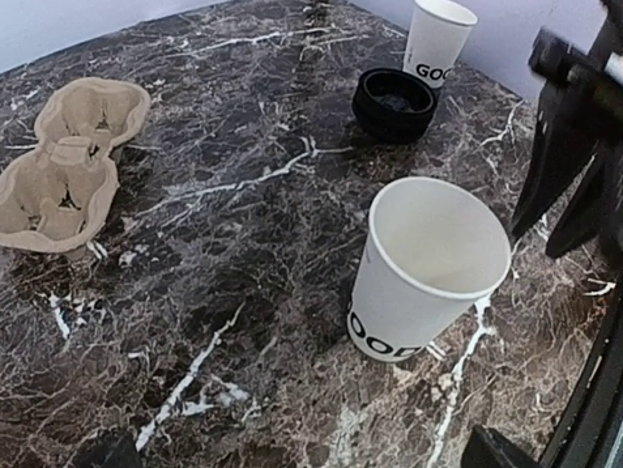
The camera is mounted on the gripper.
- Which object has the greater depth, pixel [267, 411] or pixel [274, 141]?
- pixel [274, 141]
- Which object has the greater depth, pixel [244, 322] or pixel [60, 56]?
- pixel [60, 56]
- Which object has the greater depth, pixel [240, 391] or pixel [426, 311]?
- pixel [240, 391]
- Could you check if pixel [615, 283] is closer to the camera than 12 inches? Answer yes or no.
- no
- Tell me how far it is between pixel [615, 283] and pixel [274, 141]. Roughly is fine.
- around 16 inches
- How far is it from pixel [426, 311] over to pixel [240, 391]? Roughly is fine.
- around 5 inches
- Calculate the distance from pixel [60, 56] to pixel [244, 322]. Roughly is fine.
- around 18 inches
